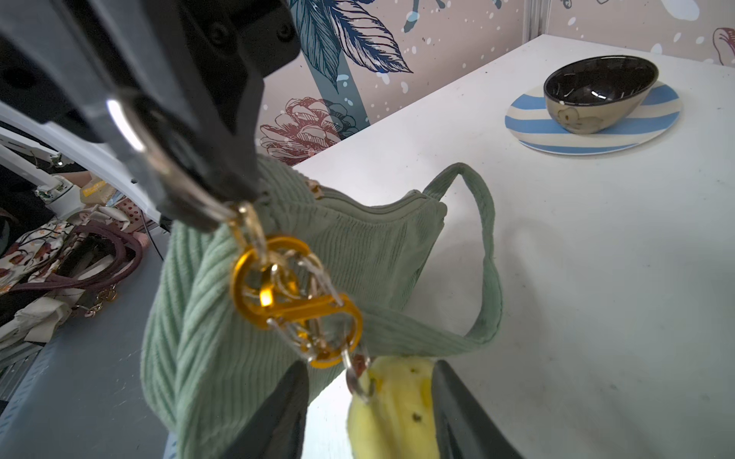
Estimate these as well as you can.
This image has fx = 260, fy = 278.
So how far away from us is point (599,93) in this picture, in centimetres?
It's 35 centimetres away.
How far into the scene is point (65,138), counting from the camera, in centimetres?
That's 26 centimetres.
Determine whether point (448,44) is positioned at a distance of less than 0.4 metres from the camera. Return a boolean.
false
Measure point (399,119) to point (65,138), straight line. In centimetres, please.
Best guess: 50 centimetres.
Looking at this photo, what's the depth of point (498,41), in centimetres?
62 centimetres, roughly.
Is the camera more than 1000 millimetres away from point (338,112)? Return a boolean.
false
